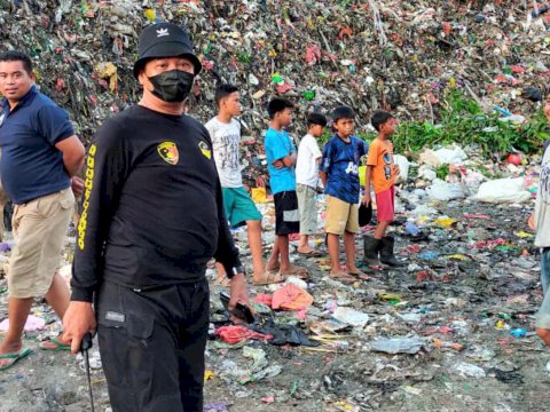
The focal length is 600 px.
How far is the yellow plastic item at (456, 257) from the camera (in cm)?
651.2
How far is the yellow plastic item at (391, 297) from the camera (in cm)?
527.3
